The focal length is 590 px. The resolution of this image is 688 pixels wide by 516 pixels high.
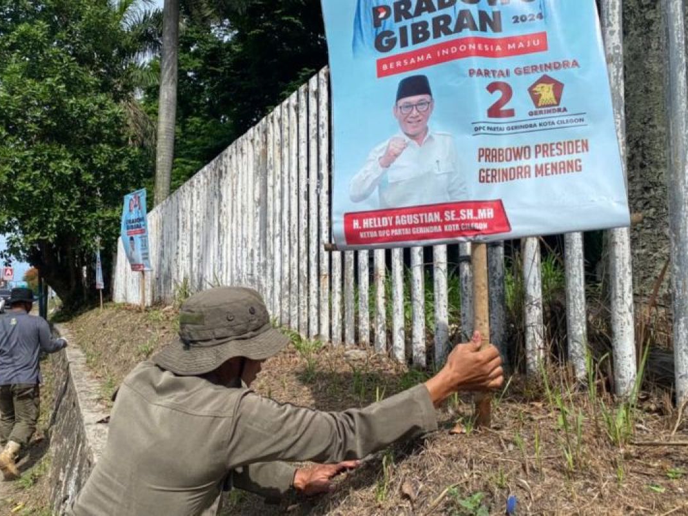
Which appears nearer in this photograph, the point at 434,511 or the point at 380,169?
the point at 434,511

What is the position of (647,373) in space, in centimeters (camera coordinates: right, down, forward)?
(132, 50, 257)

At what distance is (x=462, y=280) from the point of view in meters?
3.27

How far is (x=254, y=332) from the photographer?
2114 mm

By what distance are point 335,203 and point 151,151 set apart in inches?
758

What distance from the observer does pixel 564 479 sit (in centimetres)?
200

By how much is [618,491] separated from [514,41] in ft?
5.41

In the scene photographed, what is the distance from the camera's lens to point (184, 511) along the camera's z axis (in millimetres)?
2027

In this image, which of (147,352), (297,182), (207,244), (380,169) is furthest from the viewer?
(207,244)

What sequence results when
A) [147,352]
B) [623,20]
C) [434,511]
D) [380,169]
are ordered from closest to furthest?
[434,511]
[380,169]
[623,20]
[147,352]

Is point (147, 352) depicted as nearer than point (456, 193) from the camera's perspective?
No

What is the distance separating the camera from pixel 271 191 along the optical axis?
18.3 feet

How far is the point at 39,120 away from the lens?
1351 cm

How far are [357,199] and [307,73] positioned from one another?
10.8m

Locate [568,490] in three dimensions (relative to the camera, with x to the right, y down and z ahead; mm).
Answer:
(738, 764, 1947)

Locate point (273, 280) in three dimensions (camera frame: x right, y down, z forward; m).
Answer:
(-0.65, 0.20, 5.47)

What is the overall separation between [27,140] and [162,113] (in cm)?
319

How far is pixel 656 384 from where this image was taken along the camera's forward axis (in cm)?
252

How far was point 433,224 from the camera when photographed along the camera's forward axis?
2.35 metres

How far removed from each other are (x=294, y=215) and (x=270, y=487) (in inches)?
116

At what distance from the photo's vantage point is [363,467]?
2.43 meters

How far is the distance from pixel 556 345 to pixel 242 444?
5.36ft

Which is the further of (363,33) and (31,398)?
(31,398)
